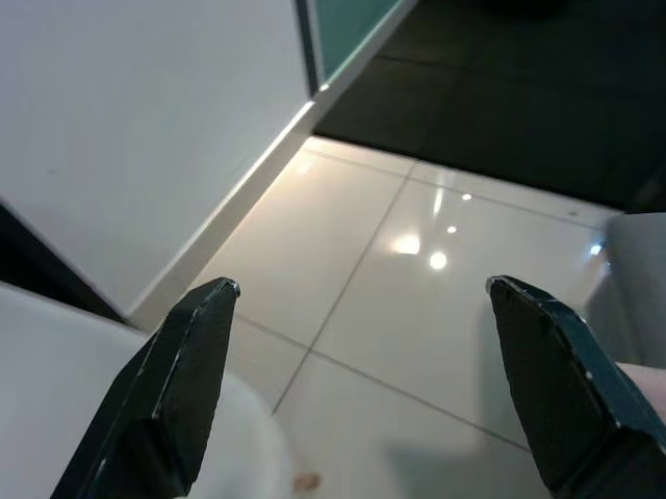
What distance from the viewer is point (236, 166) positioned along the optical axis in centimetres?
109.5

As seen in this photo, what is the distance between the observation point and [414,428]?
2.706 feet

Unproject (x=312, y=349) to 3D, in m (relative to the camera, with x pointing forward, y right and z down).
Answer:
(0.932, -0.055, 0.222)

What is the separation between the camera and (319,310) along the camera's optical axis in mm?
983

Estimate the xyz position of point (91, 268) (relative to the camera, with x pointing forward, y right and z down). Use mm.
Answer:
(815, -474, 40)

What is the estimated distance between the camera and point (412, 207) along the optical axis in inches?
44.62

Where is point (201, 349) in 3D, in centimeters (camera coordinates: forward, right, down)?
(8.4, -2.7, 2.0)

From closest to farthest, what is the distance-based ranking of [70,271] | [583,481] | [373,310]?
[583,481], [70,271], [373,310]

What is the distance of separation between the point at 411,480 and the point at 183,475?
82.8 cm

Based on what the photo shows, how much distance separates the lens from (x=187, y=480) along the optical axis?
3.06 inches

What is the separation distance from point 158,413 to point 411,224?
105.9 cm

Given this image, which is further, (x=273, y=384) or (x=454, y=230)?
(x=454, y=230)

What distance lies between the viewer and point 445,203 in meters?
1.128

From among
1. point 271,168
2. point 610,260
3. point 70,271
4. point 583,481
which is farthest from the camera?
point 271,168

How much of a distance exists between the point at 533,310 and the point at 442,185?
112.3 centimetres

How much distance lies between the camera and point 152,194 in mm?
880

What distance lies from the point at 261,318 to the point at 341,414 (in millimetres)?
285

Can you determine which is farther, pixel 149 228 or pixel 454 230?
pixel 454 230

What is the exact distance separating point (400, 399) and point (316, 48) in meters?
0.994

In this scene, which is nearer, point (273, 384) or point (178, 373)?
point (178, 373)

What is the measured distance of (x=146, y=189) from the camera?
863 mm

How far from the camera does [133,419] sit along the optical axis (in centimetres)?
6.4

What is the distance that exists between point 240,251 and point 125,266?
30.1 cm
